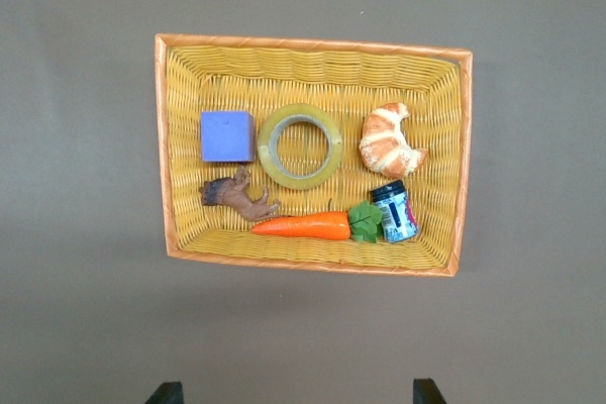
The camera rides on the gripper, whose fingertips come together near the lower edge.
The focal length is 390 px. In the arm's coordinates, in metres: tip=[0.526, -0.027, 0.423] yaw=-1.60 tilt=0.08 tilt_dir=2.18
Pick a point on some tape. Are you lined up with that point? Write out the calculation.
Tape: at (293, 113)
Spot straight below the gripper: (332, 241)
Gap right in the picture ≈ -0.048 m
Gap up in the picture ≈ 0.171 m
Picture right, in the arm's axes = (cos(yaw), sin(yaw)) = (cos(-1.60), sin(-1.60)) = (-0.029, -1.000)
Picture up, in the arm's axes = (-sin(yaw), cos(yaw)) = (1.000, -0.029)
Move = gap right × picture right + gap up × picture up = -0.048 × (-0.029, -1.000) + 0.171 × (1.000, -0.029) = (0.172, 0.043) m
New position = tip + move = (0.526, -0.027) + (0.172, 0.043) = (0.698, 0.016) m
Distance to move = √(0.172² + 0.043²) = 0.177 m
Lined up (within 0.02 m)? 0.177 ≥ 0.02, so no
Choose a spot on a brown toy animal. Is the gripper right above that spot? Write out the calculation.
Brown toy animal: at (225, 191)
Spot straight below the gripper: (332, 241)
Gap right in the picture ≈ -0.146 m
Gap up in the picture ≈ 0.072 m
Picture right, in the arm's axes = (cos(yaw), sin(yaw)) = (cos(-1.60), sin(-1.60)) = (-0.029, -1.000)
Picture up, in the arm's axes = (-sin(yaw), cos(yaw)) = (1.000, -0.029)
Move = gap right × picture right + gap up × picture up = -0.146 × (-0.029, -1.000) + 0.072 × (1.000, -0.029) = (0.076, 0.144) m
New position = tip + move = (0.526, -0.027) + (0.076, 0.144) = (0.602, 0.117) m
Distance to move = √(0.076² + 0.144²) = 0.163 m
Lined up (within 0.02 m)? 0.163 ≥ 0.02, so no
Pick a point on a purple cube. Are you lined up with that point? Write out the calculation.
Purple cube: at (227, 130)
Spot straight below the gripper: (332, 241)
Gap right in the picture ≈ -0.130 m
Gap up in the picture ≈ 0.149 m
Picture right, in the arm's axes = (cos(yaw), sin(yaw)) = (cos(-1.60), sin(-1.60)) = (-0.029, -1.000)
Picture up, in the arm's axes = (-sin(yaw), cos(yaw)) = (1.000, -0.029)
Move = gap right × picture right + gap up × picture up = -0.130 × (-0.029, -1.000) + 0.149 × (1.000, -0.029) = (0.153, 0.126) m
New position = tip + move = (0.526, -0.027) + (0.153, 0.126) = (0.679, 0.099) m
Distance to move = √(0.153² + 0.126²) = 0.198 m
Lined up (within 0.02 m)? 0.198 ≥ 0.02, so no
